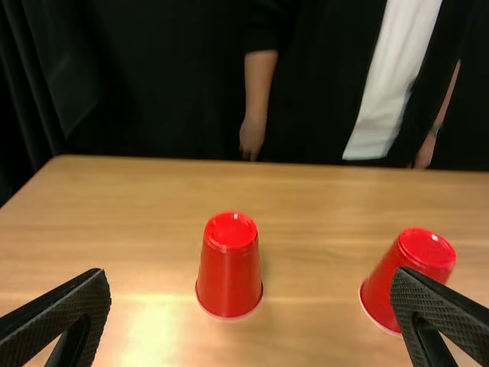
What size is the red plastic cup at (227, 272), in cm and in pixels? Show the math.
Actual span: about 13.3 cm
Opposite edges: (222, 213), (231, 317)
Span in the image = sqrt((231 - 222)^2 + (317 - 213)^2) = 104 px
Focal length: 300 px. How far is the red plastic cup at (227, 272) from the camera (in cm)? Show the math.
Depth = focal length * actual span / span in the image = 300 * 13.3 / 104 = 38.4 cm
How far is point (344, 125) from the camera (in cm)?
71.6
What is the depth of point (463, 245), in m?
0.512
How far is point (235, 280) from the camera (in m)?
0.352
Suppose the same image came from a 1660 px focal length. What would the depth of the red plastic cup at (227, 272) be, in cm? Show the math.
Depth = focal length * actual span / span in the image = 1660 * 13.3 / 104 = 212.3 cm
